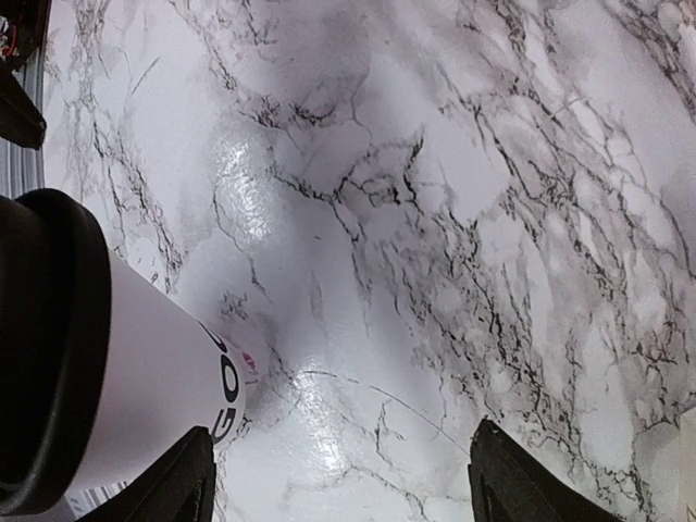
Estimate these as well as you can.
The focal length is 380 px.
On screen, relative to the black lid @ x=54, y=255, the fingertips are lower.
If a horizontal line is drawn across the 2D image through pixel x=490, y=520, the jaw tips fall above it.
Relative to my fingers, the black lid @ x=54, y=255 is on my left.
